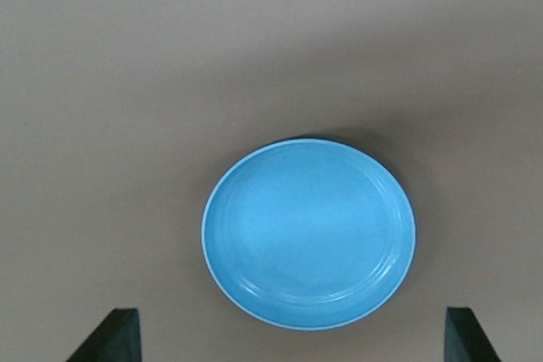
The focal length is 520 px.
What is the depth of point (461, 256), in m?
0.517
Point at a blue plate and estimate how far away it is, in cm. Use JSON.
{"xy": [309, 224], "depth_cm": 49.8}
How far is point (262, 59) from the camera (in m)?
0.460
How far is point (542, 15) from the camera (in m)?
0.453
